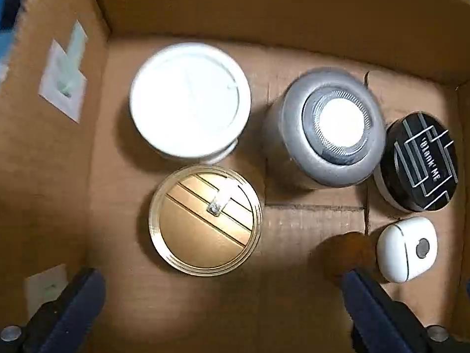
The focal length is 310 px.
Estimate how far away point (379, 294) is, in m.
0.082
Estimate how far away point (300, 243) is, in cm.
20.1
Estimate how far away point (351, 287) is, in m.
0.097
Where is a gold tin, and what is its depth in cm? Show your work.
Position in the image: (205, 219)
Opposite edges: (201, 277), (208, 165)
Size in pixels = √((208 - 201)² + (277 - 165)²) = 112 px
Real size ≈ 6.2 cm
Depth = focal length · real size / size in pixels = 310 · 6.2 / 112 = 17.2 cm
